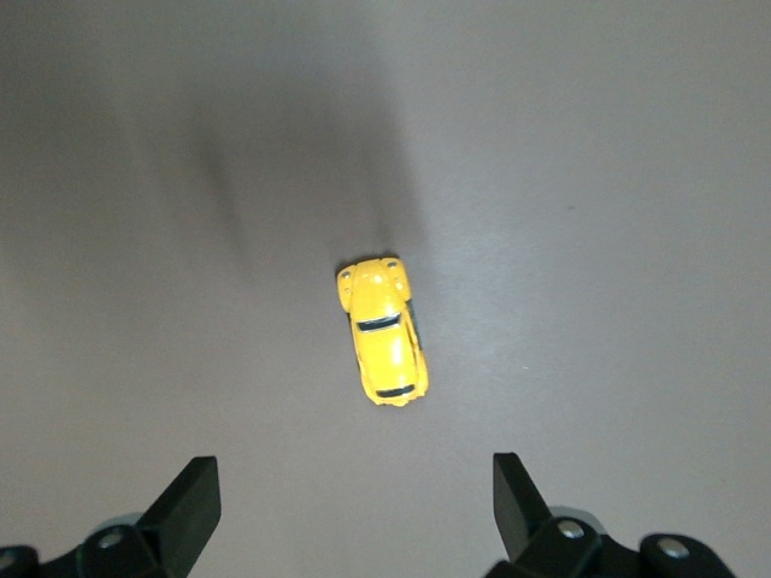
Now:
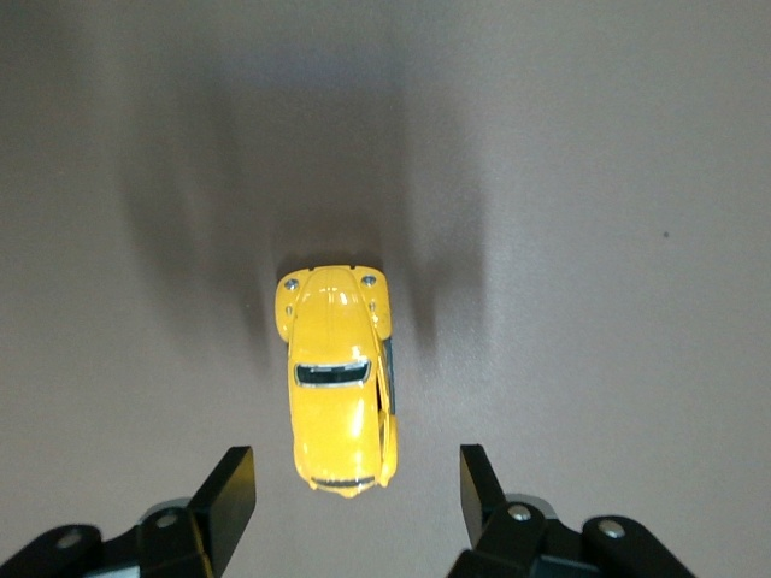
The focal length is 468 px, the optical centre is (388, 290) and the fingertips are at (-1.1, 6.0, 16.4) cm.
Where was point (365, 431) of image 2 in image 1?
[404, 355]
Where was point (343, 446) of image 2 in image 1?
[391, 367]
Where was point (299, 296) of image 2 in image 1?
[352, 281]
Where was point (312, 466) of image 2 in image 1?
[374, 384]
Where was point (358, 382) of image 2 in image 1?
[395, 325]
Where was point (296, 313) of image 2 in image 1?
[352, 291]
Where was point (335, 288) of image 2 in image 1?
[372, 273]
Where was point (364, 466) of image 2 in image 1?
[406, 381]
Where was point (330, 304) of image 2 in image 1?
[371, 283]
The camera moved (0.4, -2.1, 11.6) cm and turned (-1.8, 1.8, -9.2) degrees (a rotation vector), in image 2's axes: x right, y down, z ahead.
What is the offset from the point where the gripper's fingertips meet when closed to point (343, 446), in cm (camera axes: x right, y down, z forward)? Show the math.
In image 1: (391, 367)
Lens distortion: small
With the camera's turn undone = (391, 367) rotated by (1.8, -1.8, 9.2) degrees = (365, 350)
Disparity in y = 350 - 446 = -96 px
Pixels from centre = 350 - 290 = 60 px
Depth = (focal length × move down - pixels from centre × move ahead) / disparity = (468 × (-2.1) - 60 × 11.6) / (-96) = (-982.8 - 696) / (-96) = -1678.8 / (-96) = 17.5 cm
Right of the camera = (x - centre x) × depth / focal length = (343 - 388) × 17.5 / 468 = -1.7 cm
Down from the camera = (y - centre y) × depth / focal length = (446 - 290) × 17.5 / 468 = 5.8 cm
Offset = (right, down, depth) - fingertips = (-1.7, 5.8, 17.5) - (-1.1, 6.0, 16.4) = (-0.6, -0.2, 1.1) cm
Would closing now pinch that exact spot? maybe
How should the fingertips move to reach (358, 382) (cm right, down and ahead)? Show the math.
In image 1: (395, 325)
Lens distortion: small
With the camera's turn undone = (395, 325) rotated by (1.8, -1.8, 9.2) degrees = (376, 310)
Disparity in y = 310 - 382 = -72 px
Pixels from centre = 310 - 290 = 20 px
Depth = (focal length × move down - pixels from centre × move ahead) / disparity = (468 × (-2.1) - 20 × 11.6) / (-72) = (-982.8 - 232) / (-72) = -1214.8 / (-72) = 16.9 cm
Right of the camera = (x - centre x) × depth / focal length = (358 - 388) × 16.9 / 468 = -1.1 cm
Down from the camera = (y - centre y) × depth / focal length = (382 - 290) × 16.9 / 468 = 3.3 cm
Offset = (right, down, depth) - fingertips = (-1.1, 3.3, 16.9) - (-1.1, 6.0, 16.4) = (0.0, -2.7, 0.5) cm
Would closing now pinch that exact spot? no
